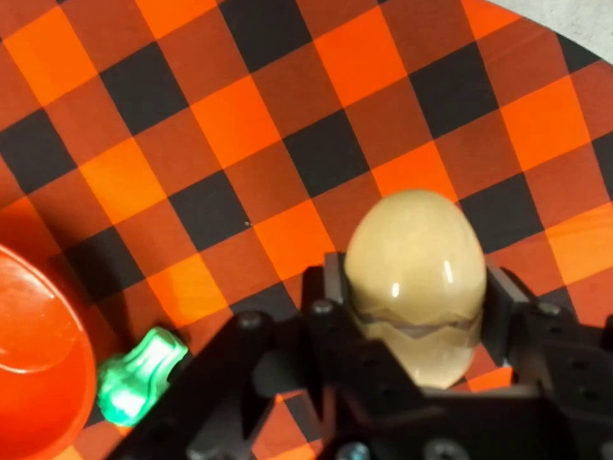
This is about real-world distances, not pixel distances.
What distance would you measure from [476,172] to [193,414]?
0.242 metres

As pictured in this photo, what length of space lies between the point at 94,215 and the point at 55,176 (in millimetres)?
33

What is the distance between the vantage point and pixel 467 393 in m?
0.098

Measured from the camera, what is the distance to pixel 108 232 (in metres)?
0.308

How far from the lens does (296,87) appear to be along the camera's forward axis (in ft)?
0.907

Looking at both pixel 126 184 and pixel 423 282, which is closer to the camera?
pixel 423 282

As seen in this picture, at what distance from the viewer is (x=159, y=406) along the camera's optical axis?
0.299 feet

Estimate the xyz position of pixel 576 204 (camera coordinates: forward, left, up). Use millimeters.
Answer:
(284, -166, 16)

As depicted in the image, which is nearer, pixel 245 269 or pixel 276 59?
pixel 276 59

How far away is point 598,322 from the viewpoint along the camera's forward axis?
0.983 feet

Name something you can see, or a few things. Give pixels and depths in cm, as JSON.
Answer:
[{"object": "tablecloth", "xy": [233, 124], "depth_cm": 28.5}, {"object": "checked table", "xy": [290, 96], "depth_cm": 27.8}, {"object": "egg", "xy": [415, 243], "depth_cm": 13.6}]

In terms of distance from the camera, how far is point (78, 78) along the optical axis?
282 mm

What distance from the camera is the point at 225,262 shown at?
1.013ft

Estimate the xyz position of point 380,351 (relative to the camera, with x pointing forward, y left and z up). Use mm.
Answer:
(100, -16, -26)

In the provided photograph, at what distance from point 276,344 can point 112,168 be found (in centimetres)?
22.2

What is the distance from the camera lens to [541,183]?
0.282 metres

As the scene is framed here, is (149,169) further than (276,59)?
Yes

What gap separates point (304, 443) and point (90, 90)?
27.6 cm
